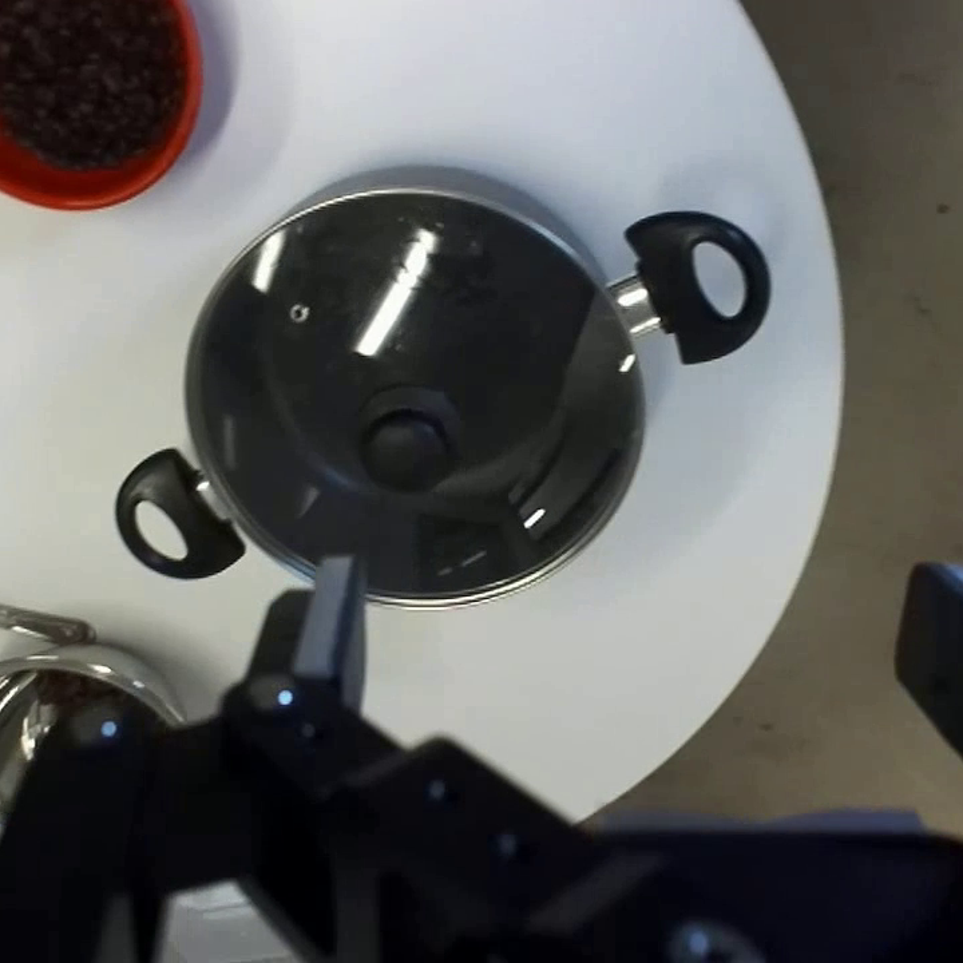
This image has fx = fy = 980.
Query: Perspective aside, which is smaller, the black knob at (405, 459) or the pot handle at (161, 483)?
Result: black knob
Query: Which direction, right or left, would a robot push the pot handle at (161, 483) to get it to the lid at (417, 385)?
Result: right
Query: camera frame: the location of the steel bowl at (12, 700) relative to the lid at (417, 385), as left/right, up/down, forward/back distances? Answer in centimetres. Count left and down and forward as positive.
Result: [+30.5, +21.2, +21.1]
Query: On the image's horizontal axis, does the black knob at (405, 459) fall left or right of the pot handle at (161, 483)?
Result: right
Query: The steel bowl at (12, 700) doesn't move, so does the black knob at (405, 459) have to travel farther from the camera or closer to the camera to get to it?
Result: farther
